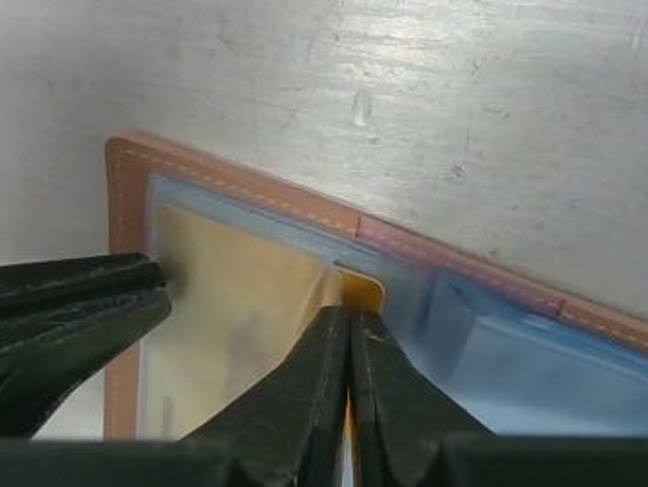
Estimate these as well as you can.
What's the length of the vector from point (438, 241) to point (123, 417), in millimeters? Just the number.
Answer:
119
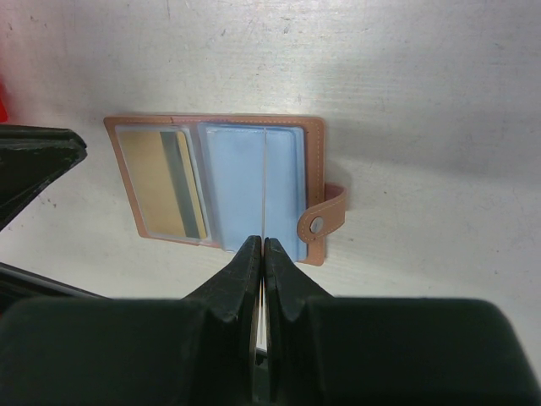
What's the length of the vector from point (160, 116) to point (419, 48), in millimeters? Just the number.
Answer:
161
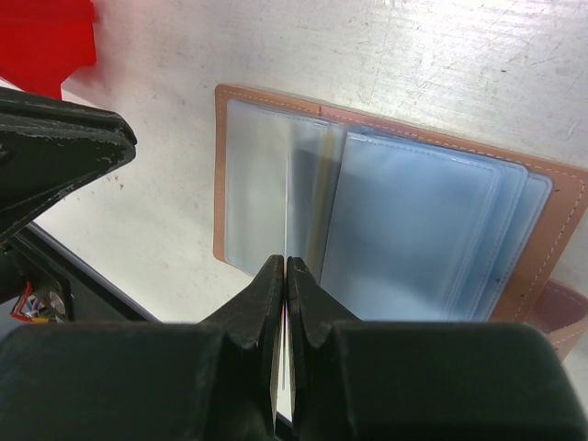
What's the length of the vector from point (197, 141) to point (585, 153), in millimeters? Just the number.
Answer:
176
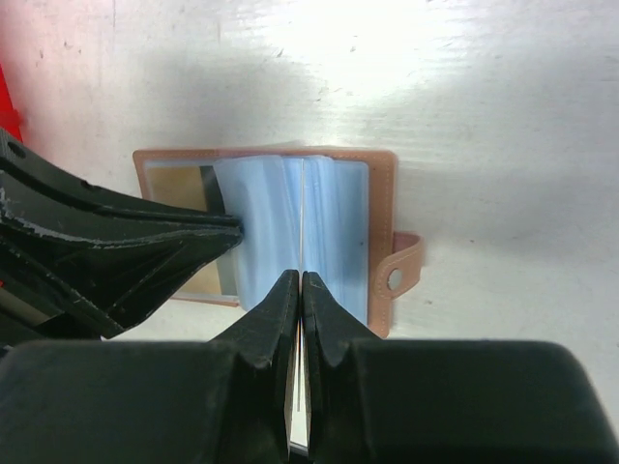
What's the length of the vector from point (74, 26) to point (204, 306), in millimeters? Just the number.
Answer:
191
